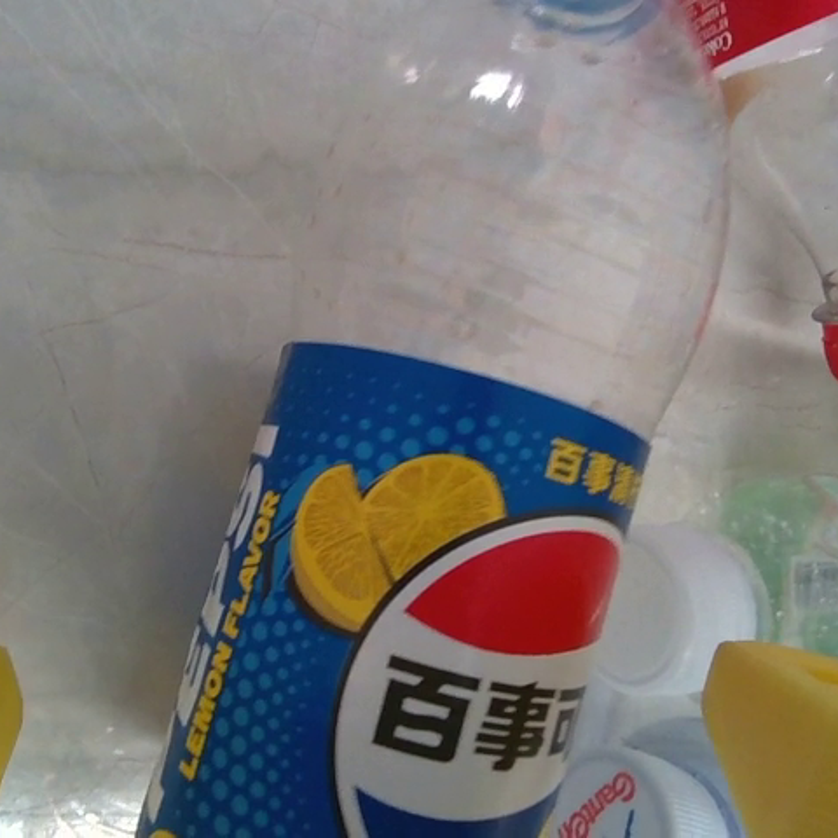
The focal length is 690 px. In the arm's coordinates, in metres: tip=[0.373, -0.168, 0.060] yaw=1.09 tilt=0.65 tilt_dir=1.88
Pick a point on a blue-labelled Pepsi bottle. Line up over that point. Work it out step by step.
Blue-labelled Pepsi bottle: at (453, 575)
Where the gripper would land: (360, 680)
Error right in the picture: about 0.003 m
Error up in the picture: about 0.018 m
Picture right, in the arm's axes = (cos(yaw), sin(yaw)) = (cos(1.09), sin(1.09)) = (0.462, 0.887)
Picture up, in the arm's axes = (-sin(yaw), cos(yaw)) = (-0.887, 0.462)
Move = error right * picture right + error up * picture up = 0.003 * (0.462, 0.887) + 0.018 * (-0.887, 0.462) = (-0.015, 0.011) m
New position = tip + move = (0.373, -0.168) + (-0.015, 0.011) = (0.358, -0.157) m
Distance to move = sqrt((-0.015)^2 + 0.011^2) = 0.019 m
Lined up to begin with (within 0.02 m)? 0.019 < 0.02, so yes
